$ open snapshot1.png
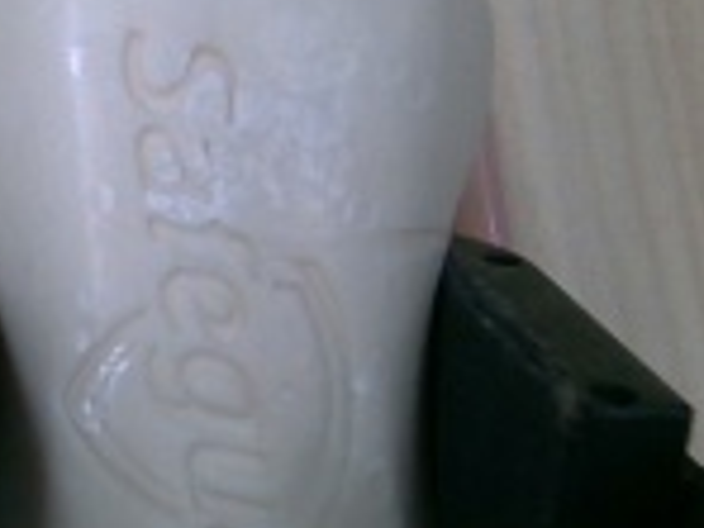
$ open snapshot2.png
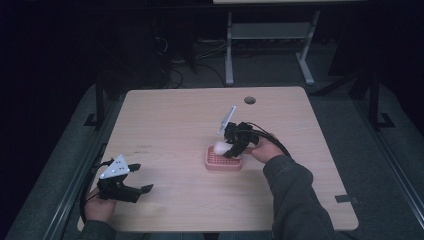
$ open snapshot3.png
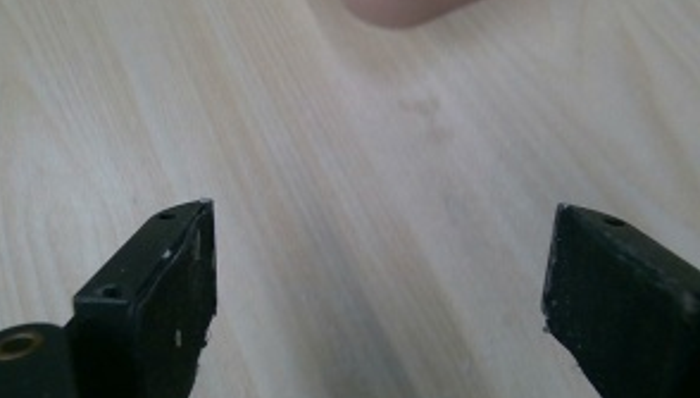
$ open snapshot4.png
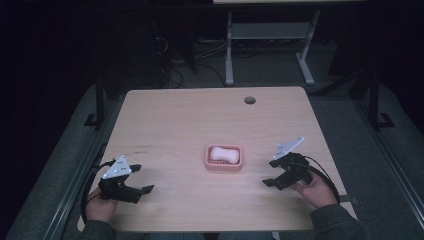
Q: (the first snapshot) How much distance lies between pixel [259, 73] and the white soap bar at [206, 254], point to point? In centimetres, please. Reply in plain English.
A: Straight-line distance, pixel [259, 73] to the white soap bar at [206, 254]: 1.3 cm.
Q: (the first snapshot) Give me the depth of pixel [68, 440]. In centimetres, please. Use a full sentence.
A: Pixel [68, 440] appears at a camera distance of 7.0 cm.
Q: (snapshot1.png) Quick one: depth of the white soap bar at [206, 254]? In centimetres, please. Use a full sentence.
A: The distance from the camera to the white soap bar at [206, 254] comes out to 7.1 cm.
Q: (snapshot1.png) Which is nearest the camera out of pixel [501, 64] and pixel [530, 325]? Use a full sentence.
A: Comparing pixel [501, 64] with pixel [530, 325], the nearer to the camera is pixel [530, 325].
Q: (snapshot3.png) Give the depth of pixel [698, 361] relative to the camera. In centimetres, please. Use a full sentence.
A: Seen from the camera, pixel [698, 361] lies at a depth of 6.7 cm.
